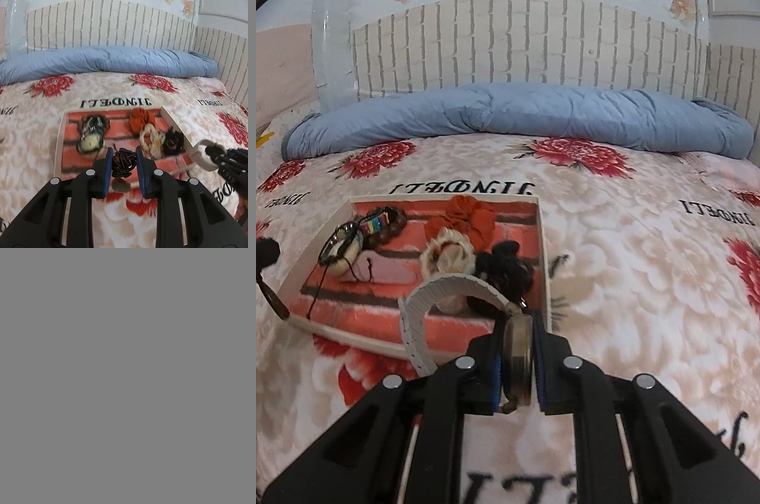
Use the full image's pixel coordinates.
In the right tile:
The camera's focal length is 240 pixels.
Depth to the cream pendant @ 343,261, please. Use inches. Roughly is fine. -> Roughly 9 inches
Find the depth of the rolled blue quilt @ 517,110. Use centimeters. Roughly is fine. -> Roughly 62 centimeters
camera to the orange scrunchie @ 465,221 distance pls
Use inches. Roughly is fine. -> Roughly 11 inches
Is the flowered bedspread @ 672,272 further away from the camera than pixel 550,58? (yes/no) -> No
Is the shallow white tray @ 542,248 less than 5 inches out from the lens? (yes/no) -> No
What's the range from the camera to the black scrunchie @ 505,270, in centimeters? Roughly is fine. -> Roughly 22 centimeters
